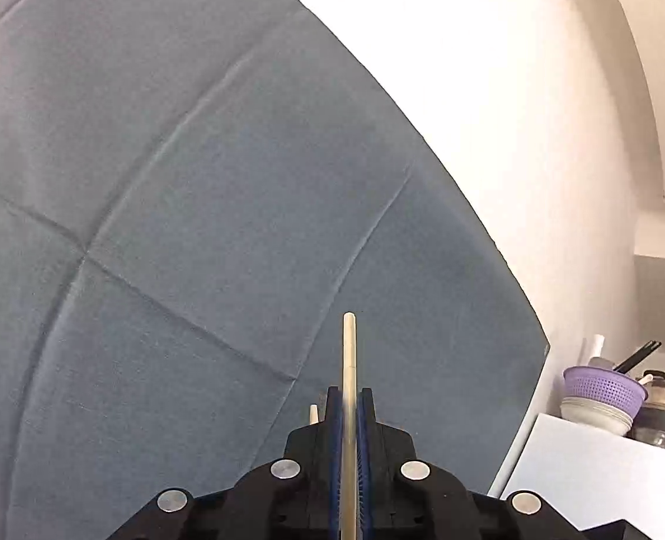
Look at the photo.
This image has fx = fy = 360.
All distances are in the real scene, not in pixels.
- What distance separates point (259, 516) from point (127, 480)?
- 25.3 cm.
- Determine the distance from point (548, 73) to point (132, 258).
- 90.1 cm.
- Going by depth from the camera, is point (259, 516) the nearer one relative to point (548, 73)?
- Yes.
